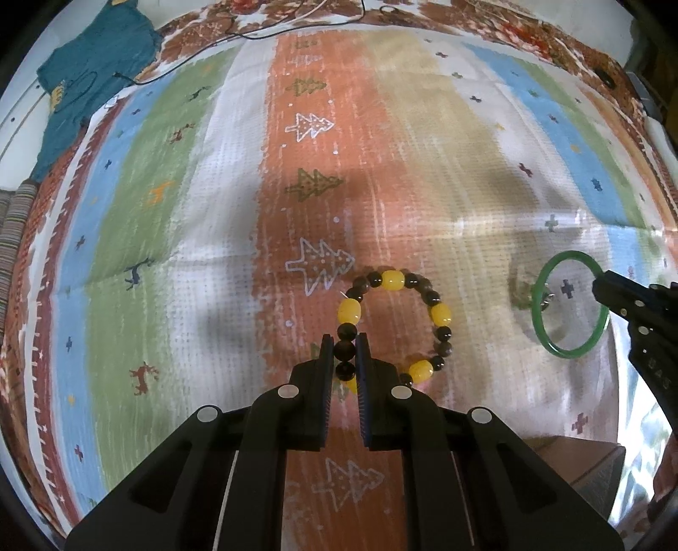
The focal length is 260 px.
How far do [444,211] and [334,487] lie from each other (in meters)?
0.191

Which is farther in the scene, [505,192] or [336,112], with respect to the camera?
[336,112]

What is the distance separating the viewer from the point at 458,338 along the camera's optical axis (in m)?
0.147

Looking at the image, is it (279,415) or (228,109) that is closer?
(279,415)

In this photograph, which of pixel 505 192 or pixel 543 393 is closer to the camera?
pixel 543 393

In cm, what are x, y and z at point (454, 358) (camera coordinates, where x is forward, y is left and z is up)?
(14.3, -6.7, -4.8)

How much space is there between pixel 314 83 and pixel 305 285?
0.219 metres

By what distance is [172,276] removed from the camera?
0.505 feet

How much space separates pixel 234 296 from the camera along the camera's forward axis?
151 millimetres

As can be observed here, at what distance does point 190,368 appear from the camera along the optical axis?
137mm

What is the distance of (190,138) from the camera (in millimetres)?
200

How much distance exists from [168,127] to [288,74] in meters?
0.152

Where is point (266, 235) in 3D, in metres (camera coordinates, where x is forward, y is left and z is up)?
(0.163, 0.050, 0.029)

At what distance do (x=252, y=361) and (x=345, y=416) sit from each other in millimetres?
62

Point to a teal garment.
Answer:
(93, 71)

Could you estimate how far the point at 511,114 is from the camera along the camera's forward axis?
8.21 inches

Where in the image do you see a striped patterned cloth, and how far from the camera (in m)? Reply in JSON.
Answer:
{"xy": [211, 211], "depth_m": 0.171}

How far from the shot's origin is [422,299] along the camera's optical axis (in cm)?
15.4

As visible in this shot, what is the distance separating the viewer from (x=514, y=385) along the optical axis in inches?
5.32
